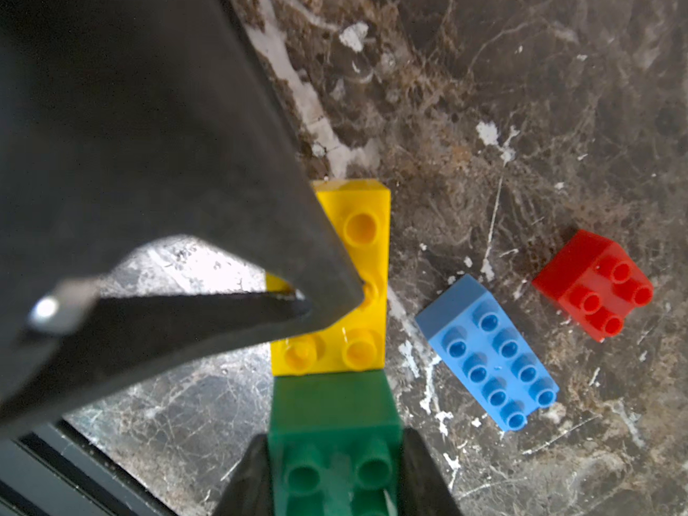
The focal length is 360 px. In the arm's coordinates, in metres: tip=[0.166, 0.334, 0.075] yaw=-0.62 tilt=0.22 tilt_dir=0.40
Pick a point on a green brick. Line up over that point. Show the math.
Green brick: pixel (334, 482)
Where the gripper would land: (338, 453)
Gap right in the picture ≈ -0.002 m
Gap up in the picture ≈ 0.002 m
Picture right, in the arm's axes = (cos(yaw), sin(yaw)) = (cos(-0.62), sin(-0.62)) = (0.814, -0.581)
Picture up, in the arm's axes = (-sin(yaw), cos(yaw)) = (0.581, 0.814)
Move = gap right * picture right + gap up * picture up = -0.002 * (0.814, -0.581) + 0.002 * (0.581, 0.814) = (0.000, 0.003) m
New position = tip + move = (0.166, 0.334) + (0.000, 0.003) = (0.166, 0.337) m
Distance to move = sqrt(0.000^2 + 0.003^2) = 0.003 m
Already lined up (within 0.02 m)? 0.003 < 0.02, so yes
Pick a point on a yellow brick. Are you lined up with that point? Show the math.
Yellow brick: pixel (366, 230)
Where the gripper would land: (338, 453)
Gap right in the picture ≈ 0.007 m
Gap up in the picture ≈ 0.055 m
Picture right, in the arm's axes = (cos(yaw), sin(yaw)) = (cos(-0.62), sin(-0.62)) = (0.814, -0.581)
Picture up, in the arm's axes = (-sin(yaw), cos(yaw)) = (0.581, 0.814)
Move = gap right * picture right + gap up * picture up = 0.007 * (0.814, -0.581) + 0.055 * (0.581, 0.814) = (0.038, 0.041) m
New position = tip + move = (0.166, 0.334) + (0.038, 0.041) = (0.204, 0.375) m
Distance to move = sqrt(0.038^2 + 0.041^2) = 0.056 m
Lined up (within 0.02 m)? 0.056 >= 0.02, so no
